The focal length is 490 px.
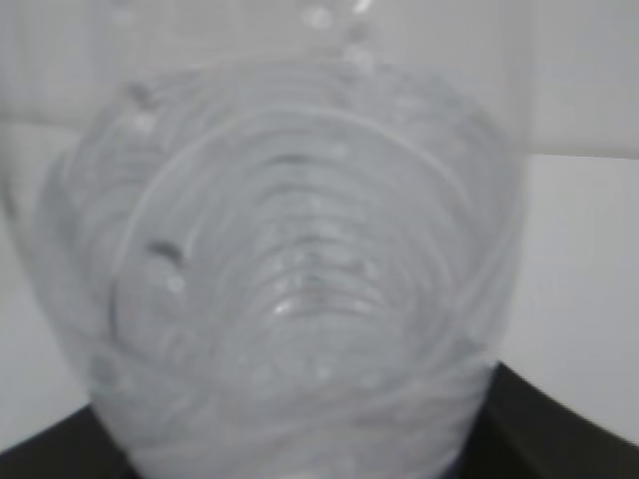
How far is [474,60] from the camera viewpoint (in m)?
0.409

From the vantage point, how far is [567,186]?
15.79 inches

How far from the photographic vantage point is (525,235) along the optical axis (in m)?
0.362

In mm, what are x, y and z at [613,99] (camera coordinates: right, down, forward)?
(242, -102, 411)

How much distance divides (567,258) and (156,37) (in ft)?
1.268

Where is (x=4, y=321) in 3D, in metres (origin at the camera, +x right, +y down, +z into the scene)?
(-0.214, 0.067, 0.334)

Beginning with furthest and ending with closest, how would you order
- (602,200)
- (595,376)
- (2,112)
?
(2,112) → (602,200) → (595,376)

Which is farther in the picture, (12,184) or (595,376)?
(12,184)

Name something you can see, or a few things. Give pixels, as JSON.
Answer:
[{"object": "ribbed clear wall", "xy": [299, 279]}]

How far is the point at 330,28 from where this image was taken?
416mm

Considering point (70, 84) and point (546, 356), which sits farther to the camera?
point (70, 84)

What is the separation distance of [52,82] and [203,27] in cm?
18.2

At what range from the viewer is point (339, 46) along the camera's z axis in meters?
0.427

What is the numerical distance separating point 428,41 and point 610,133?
0.180 metres

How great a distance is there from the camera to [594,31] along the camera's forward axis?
1.242ft

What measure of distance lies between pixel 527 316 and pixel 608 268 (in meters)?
0.074

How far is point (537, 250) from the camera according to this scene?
34.9 centimetres

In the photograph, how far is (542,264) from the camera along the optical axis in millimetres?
339
